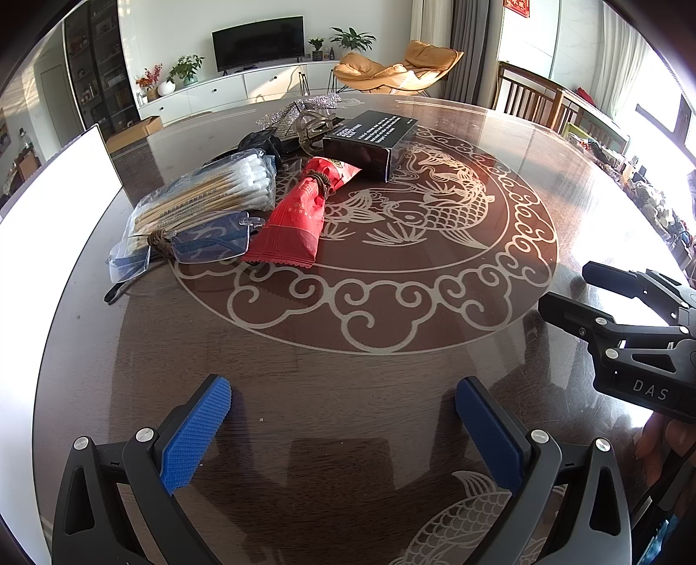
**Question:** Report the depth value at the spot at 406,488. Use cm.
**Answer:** Somewhere near 8.9 centimetres.

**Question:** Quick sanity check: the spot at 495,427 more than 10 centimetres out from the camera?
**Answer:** Nope.

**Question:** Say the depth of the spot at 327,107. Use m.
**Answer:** Around 0.206 metres.

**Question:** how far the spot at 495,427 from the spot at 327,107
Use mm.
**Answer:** My estimate is 270 millimetres.

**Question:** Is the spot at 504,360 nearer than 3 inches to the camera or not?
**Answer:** Nope.

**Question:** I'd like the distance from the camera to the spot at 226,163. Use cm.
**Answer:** Close to 18.0 centimetres.

